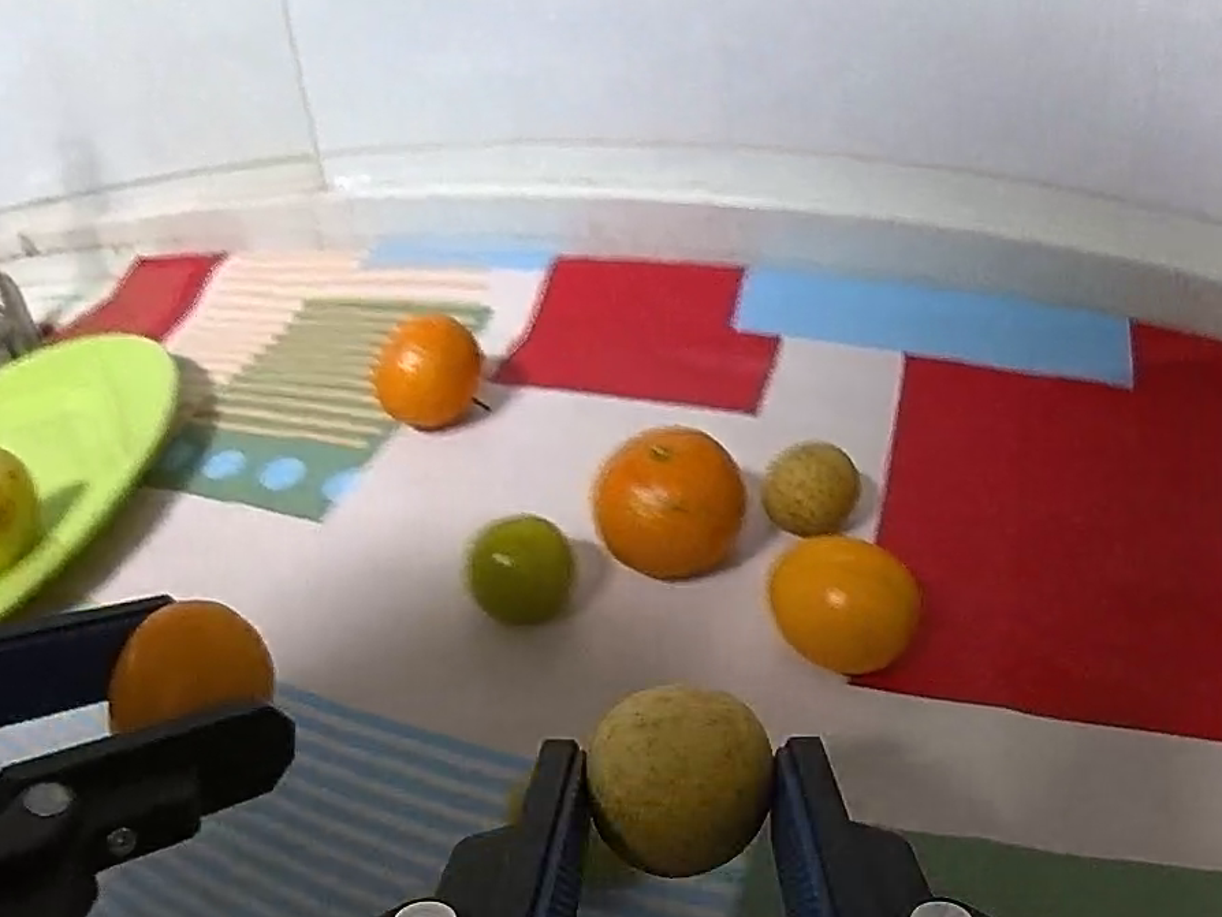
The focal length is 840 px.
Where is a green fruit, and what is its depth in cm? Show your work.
Pixel: (518, 560)
Edges: (520, 515), (520, 625)
Apparent size = 625 - 515 = 110 px
Actual size: about 2.9 cm
Distance from the camera = focal length * actual size / apparent size = 840 * 2.9 / 110 = 22.1 cm
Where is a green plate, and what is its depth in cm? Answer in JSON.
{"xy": [86, 413], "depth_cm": 31.1}
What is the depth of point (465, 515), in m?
0.258
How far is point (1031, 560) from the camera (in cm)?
23.0
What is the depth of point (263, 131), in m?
0.376
